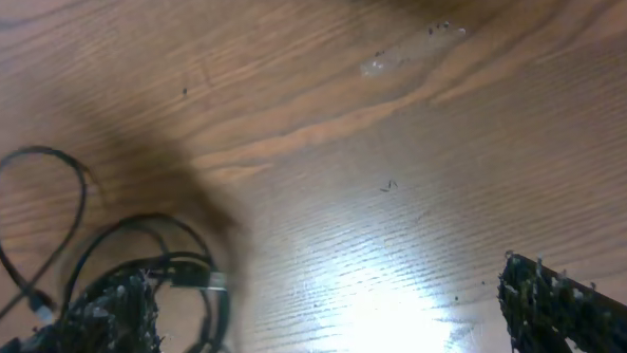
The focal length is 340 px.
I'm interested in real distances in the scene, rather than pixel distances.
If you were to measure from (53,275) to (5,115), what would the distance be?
6.88 inches

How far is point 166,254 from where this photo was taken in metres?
0.34

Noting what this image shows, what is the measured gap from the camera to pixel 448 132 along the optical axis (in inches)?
10.35

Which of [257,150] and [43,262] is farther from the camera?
[43,262]

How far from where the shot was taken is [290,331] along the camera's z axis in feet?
1.03

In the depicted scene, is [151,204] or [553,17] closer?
[553,17]

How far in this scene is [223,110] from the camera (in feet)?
0.99

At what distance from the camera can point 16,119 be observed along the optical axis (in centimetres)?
35.5

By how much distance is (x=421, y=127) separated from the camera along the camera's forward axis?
267 mm

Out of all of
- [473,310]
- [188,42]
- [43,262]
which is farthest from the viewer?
[43,262]

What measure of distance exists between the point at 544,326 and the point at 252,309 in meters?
0.29

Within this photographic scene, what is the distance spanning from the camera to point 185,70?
1.003ft

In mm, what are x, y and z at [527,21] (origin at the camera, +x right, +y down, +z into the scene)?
(155, -112, 241)

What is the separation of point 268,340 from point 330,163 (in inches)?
6.96

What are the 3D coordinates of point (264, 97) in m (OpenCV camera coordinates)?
(-0.042, -0.067, 0.293)

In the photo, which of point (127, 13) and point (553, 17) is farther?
point (127, 13)

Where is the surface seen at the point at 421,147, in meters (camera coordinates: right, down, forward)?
(0.086, -0.023, 0.269)

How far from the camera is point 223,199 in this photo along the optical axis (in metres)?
0.31

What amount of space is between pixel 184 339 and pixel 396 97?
1.000 feet

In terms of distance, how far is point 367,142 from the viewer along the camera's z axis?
27.8 cm

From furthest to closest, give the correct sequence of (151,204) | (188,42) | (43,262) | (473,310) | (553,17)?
(43,262) > (151,204) > (188,42) > (473,310) > (553,17)

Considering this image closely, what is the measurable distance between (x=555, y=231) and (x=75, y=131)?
43.7 centimetres

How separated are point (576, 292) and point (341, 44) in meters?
0.24
